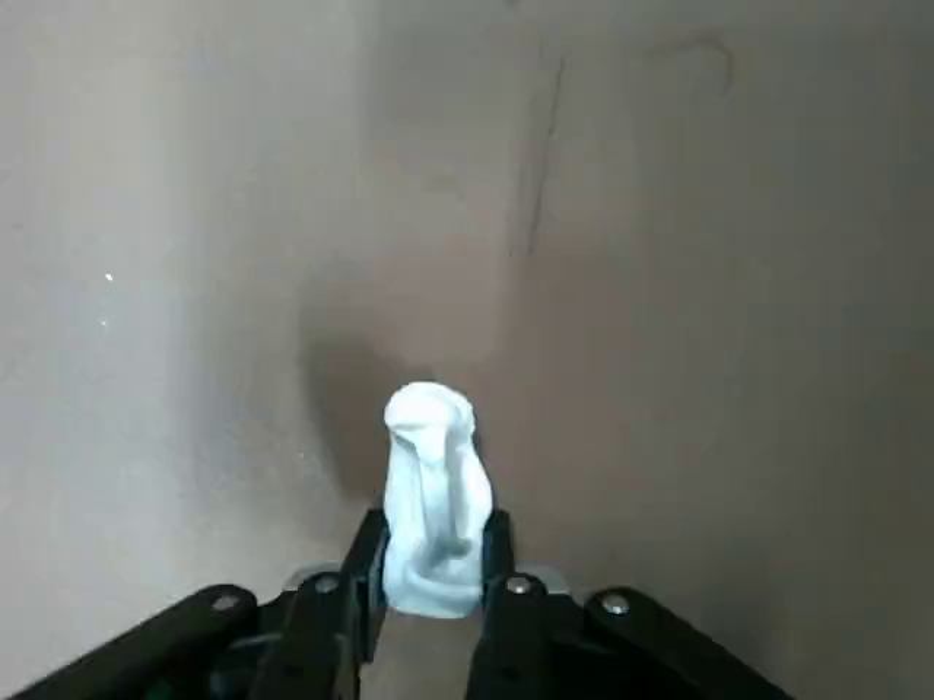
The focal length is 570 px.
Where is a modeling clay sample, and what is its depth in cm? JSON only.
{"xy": [429, 495], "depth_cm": 13.6}
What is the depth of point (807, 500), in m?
0.15
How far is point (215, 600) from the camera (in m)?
0.10
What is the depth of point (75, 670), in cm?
8.5
